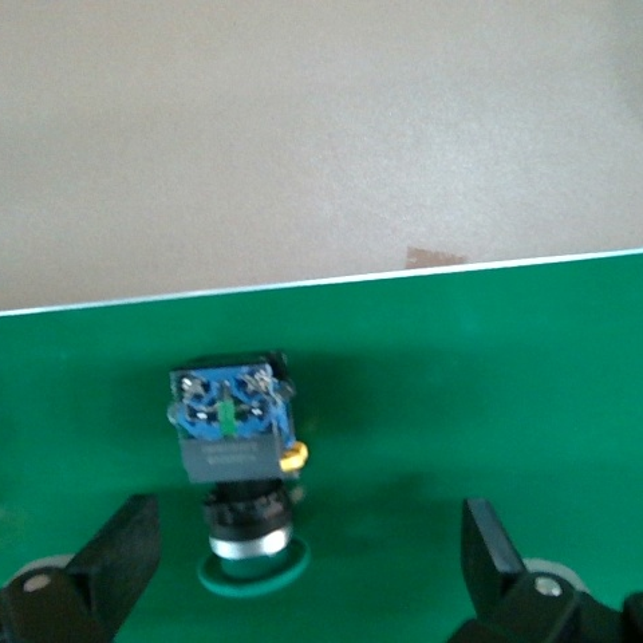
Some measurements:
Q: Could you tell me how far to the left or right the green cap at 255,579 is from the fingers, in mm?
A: The left/right displacement of the green cap at 255,579 relative to the tool tip is 24 mm left.
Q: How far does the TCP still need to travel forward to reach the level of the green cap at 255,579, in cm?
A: In the gripper's forward direction, the gap from the tips to the green cap at 255,579 measures 2.6 cm.
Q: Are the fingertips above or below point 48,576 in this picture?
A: In the picture, the fingertips are above point 48,576.
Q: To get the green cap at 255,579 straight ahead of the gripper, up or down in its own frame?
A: To aim directly at the green cap at 255,579, the end effector must shift, in its own frame, down.
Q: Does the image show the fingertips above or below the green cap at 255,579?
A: The fingertips appear above the green cap at 255,579 in the image.
